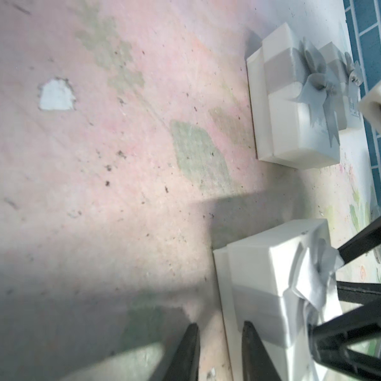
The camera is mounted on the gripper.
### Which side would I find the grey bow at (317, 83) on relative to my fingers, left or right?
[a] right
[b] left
[a]

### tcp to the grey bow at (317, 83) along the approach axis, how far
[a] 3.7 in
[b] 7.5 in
[a]

